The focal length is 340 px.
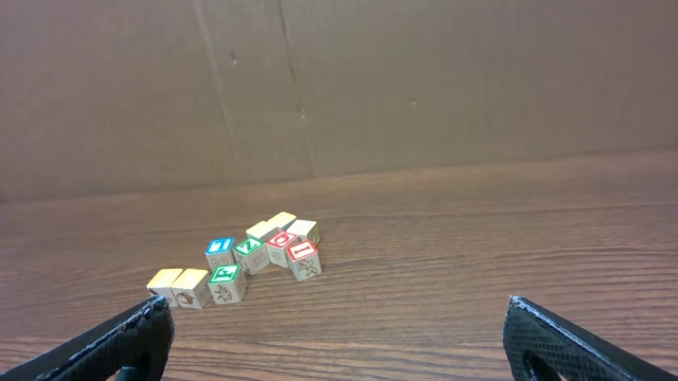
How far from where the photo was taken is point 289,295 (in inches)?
14.67

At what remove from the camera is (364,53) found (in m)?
0.54

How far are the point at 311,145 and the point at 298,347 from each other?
386 millimetres

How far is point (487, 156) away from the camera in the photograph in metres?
0.58

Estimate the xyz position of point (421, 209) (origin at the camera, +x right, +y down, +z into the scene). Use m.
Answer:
(0.121, 0.028, 0.489)

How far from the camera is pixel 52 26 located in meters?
0.61

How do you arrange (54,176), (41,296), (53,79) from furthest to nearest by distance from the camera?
(54,176), (53,79), (41,296)

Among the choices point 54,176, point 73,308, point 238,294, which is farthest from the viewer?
point 54,176

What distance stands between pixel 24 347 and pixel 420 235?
1.498 feet

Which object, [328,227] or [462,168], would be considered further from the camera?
[462,168]

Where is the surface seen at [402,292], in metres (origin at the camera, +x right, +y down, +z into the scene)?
(0.067, 0.105, 0.350)

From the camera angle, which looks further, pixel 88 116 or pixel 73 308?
pixel 88 116

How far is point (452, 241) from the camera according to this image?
1.352 ft

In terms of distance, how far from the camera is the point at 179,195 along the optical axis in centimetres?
68.4

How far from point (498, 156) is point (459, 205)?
0.16 m

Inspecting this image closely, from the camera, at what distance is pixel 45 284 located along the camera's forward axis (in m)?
0.47

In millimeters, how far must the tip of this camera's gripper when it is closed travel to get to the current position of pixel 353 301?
267

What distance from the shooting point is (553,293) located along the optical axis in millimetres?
318

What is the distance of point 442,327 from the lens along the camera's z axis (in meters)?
0.30

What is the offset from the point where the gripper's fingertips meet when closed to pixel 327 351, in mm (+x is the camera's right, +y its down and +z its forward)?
(-7, 108, 206)

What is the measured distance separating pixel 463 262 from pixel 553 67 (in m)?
0.35

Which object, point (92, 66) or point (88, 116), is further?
point (88, 116)

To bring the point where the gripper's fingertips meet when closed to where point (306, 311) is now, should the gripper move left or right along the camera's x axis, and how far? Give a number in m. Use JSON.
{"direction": "left", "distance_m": 0.029}

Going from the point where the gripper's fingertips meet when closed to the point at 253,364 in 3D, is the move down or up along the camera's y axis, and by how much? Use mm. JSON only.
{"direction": "down", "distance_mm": 120}

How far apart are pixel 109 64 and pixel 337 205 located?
493mm

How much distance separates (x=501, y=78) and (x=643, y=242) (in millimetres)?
291

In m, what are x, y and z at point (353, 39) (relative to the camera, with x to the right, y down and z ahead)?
(0.027, -0.234, 0.535)
